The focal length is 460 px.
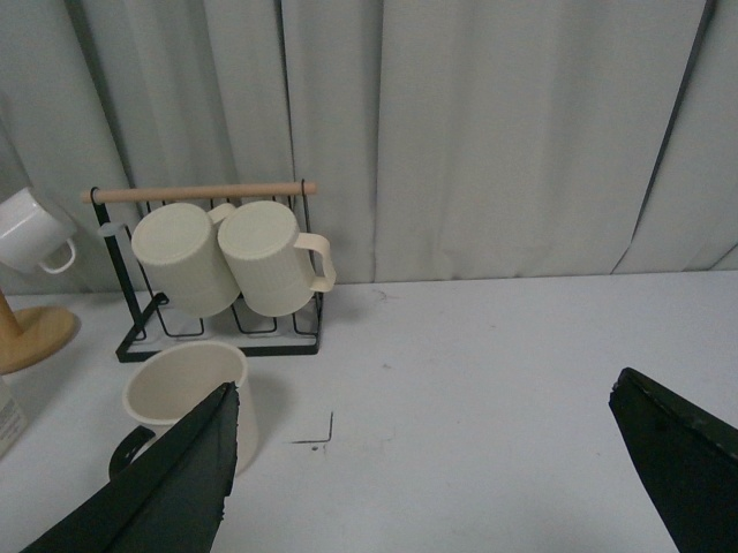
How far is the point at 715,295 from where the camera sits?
59.3 cm

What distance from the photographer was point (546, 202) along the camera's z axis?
1.821ft

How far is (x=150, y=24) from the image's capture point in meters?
0.42

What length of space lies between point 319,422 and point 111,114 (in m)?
0.39

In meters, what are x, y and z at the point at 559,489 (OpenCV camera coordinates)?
(0.151, 0.164, 0.360)

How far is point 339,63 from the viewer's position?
0.45 meters

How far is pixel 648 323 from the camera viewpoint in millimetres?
545

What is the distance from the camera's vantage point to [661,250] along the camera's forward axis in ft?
2.01

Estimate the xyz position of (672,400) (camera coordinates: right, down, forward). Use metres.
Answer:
(0.057, 0.022, 0.086)

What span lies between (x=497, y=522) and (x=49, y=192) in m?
0.57

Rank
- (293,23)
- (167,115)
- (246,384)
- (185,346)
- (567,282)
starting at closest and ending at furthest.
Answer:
(246,384), (185,346), (293,23), (167,115), (567,282)

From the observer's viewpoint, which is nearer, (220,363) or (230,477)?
(230,477)

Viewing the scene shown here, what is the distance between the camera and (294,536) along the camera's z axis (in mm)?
330

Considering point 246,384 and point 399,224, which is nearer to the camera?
point 246,384

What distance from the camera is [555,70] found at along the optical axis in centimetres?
46.8

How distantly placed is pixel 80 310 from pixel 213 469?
0.61 metres

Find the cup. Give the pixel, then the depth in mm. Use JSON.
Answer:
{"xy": [185, 398], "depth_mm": 397}

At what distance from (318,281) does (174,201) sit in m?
0.18
